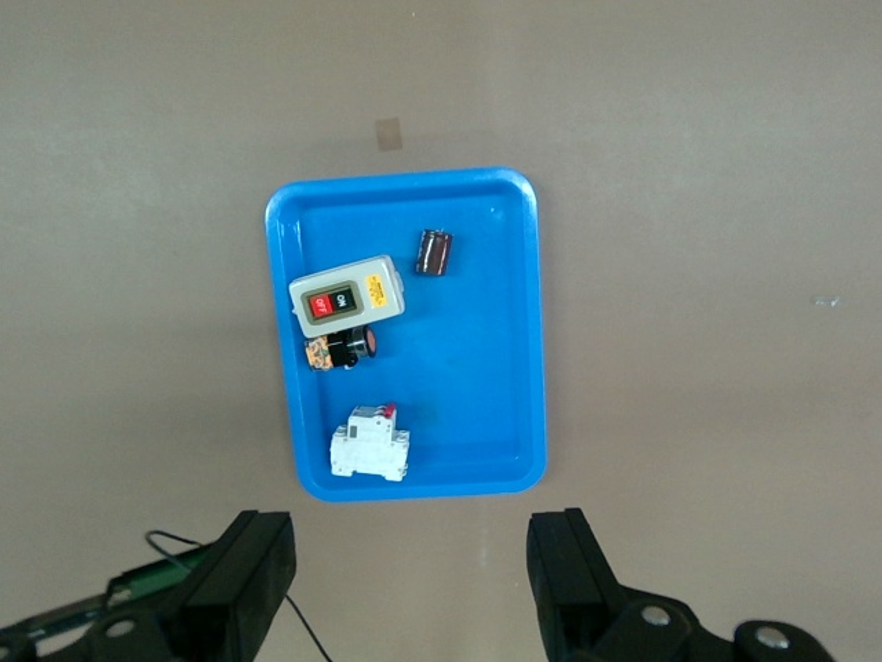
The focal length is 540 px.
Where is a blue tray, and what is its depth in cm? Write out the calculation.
Location: (458, 362)
Endpoints: (398, 176), (421, 496)
Span in pixels = sqrt((421 - 398)**2 + (496 - 176)**2) = 321 px
True span ~ 32.8 cm
Depth = focal length * true span / span in pixels = 540 * 32.8 / 321 = 55.2 cm
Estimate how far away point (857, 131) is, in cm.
51.5
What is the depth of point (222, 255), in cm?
55.2
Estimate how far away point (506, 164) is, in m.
0.529
